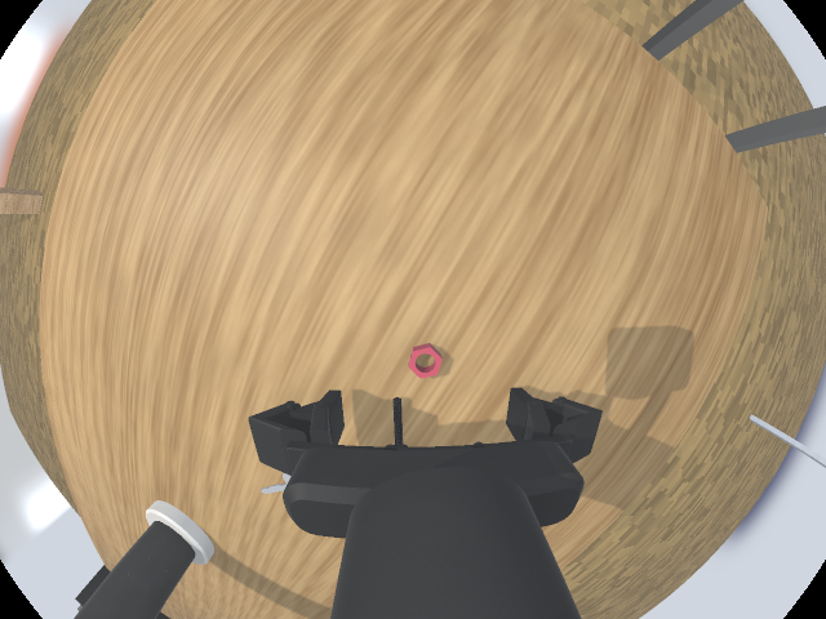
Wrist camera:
Q1. Please report the up or down distance, in the wrist camera image, between the gripper's pointing line and the nut.
(A) down: 2.2 cm
(B) up: 2.2 cm
A1. (B) up: 2.2 cm

Q2. Where does the bolt sit relative to the end effector, in its frame, along all three axes?
A2. left: 1.6 cm, down: 1.1 cm, forward: 0.3 cm

Q3. Which way to point column 474, row 217 from the tool tip, left or right?
(A) right
(B) left
A3. (A) right

Q4. remaining fingertip advance to the nut?
A4. 0.7 cm

